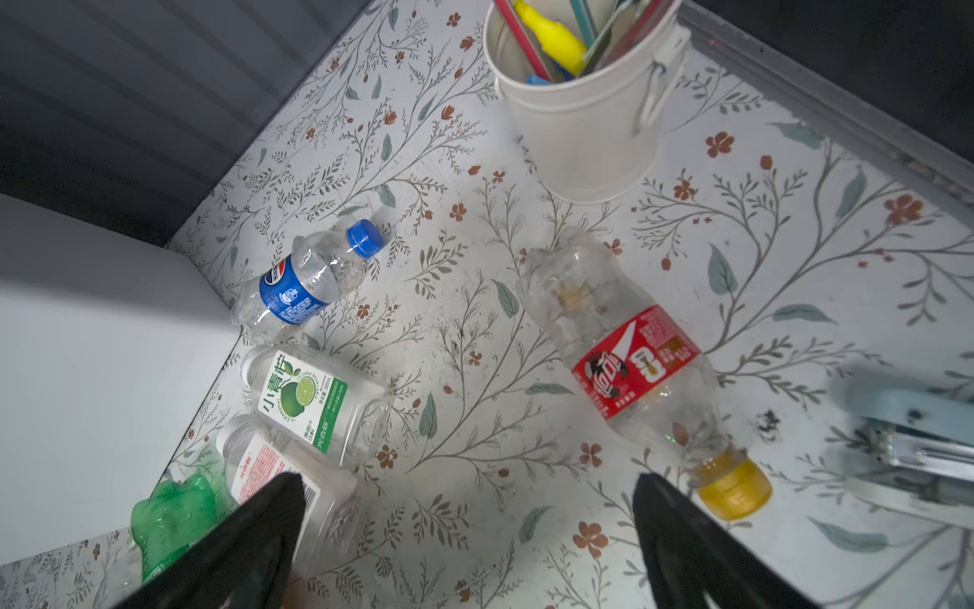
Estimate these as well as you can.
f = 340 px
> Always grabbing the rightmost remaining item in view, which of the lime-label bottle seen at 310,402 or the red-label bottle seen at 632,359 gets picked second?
The lime-label bottle.
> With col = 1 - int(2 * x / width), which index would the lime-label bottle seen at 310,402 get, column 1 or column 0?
Column 1.
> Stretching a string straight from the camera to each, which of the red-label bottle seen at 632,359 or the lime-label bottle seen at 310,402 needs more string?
The lime-label bottle.
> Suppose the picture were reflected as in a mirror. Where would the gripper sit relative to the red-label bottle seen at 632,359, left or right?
Right.
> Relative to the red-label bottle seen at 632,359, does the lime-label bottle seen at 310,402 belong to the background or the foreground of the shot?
The background.
